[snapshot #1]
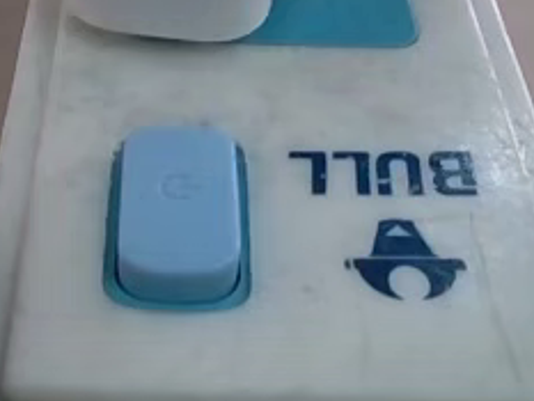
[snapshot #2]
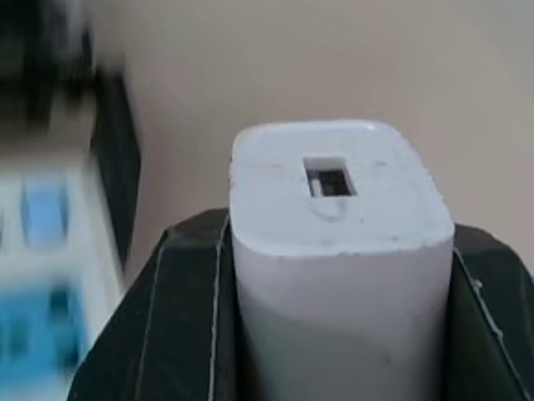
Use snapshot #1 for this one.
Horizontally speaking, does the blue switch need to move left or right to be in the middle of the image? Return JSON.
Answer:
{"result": "right"}
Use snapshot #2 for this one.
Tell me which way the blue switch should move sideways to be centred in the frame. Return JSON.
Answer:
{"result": "right"}
